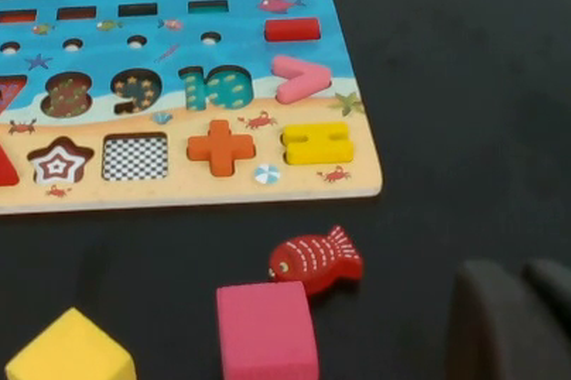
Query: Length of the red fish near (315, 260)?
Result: Roughly 41 millimeters at its longest.
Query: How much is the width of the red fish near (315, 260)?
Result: About 26 millimeters across.
